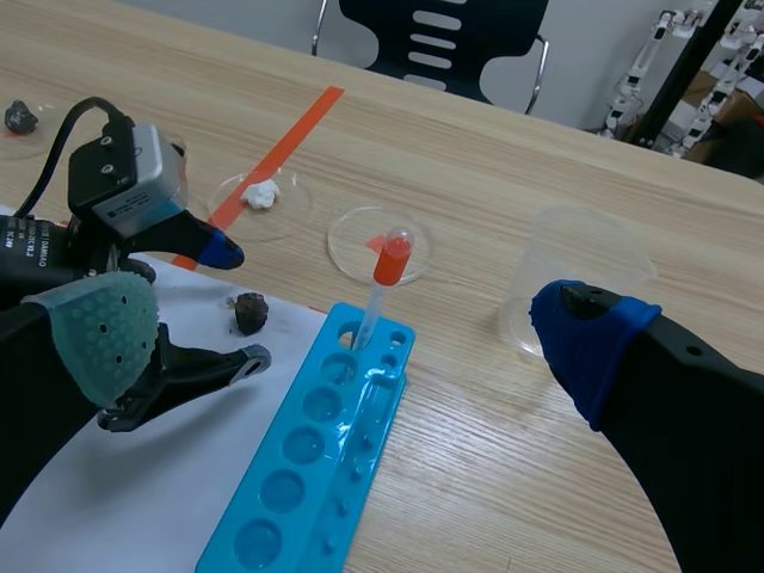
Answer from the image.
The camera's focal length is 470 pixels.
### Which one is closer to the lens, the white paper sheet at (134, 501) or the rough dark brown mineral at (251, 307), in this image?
Depth-wise, of the white paper sheet at (134, 501) and the rough dark brown mineral at (251, 307), the nearer is the white paper sheet.

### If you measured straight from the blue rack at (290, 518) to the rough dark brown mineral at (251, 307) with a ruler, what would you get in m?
The estimated distance from the rough dark brown mineral at (251, 307) to the blue rack at (290, 518) is 0.162 meters.

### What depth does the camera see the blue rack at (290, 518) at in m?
From the lens, the blue rack at (290, 518) is about 0.196 meters away.

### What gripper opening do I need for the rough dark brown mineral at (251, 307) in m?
The rough dark brown mineral at (251, 307) is roughly 0.022 meters across.

